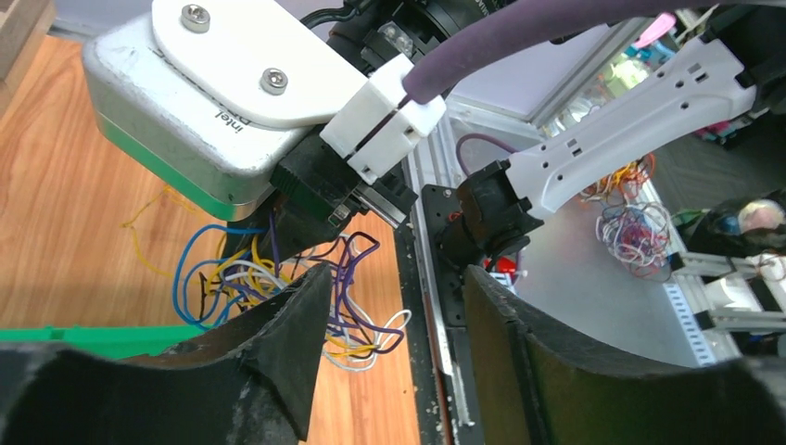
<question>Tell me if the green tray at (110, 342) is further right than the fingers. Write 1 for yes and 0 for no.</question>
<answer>0</answer>
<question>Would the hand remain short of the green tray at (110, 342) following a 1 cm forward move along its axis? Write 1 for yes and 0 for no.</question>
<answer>1</answer>
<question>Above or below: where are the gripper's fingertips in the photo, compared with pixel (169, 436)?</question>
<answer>above</answer>
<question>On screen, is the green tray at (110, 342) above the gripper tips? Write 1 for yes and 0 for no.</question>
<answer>0</answer>
